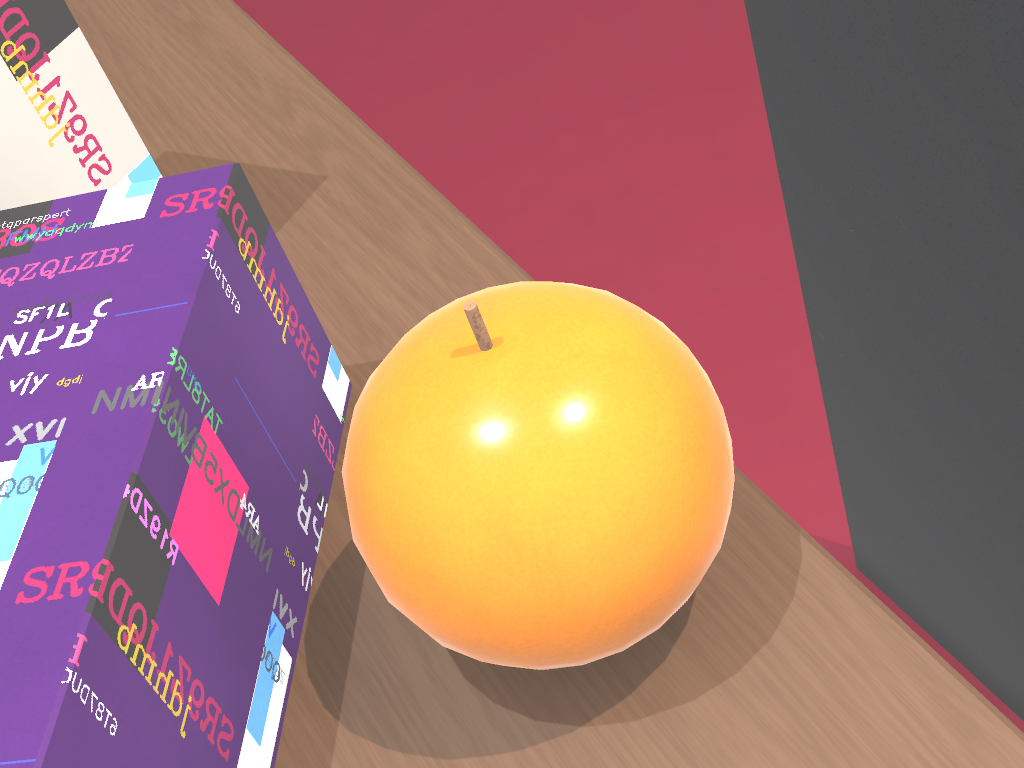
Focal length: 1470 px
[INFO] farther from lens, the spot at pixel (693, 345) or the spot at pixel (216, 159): the spot at pixel (693, 345)
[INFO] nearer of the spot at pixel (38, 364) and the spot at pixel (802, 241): the spot at pixel (38, 364)
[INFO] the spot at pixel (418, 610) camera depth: 27.2 centimetres
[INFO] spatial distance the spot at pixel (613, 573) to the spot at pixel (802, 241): 70.7 centimetres
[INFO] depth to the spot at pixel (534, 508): 25.3 centimetres
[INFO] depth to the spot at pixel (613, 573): 25.9 centimetres
